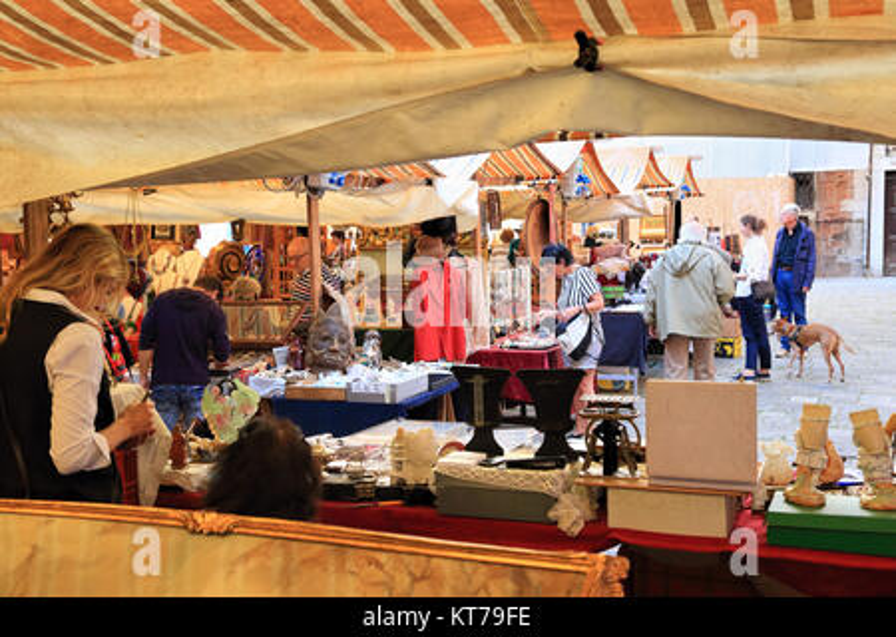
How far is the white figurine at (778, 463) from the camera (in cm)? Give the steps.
Edge pixels: (776, 439), (776, 487)
True size ~ 16.1 cm
Size in pixels = 487 - 439 = 48 px
Focal length ~ 830 px
Distance = focal length * true size / size in pixels = 830 * 16.1 / 48 = 278.4 cm
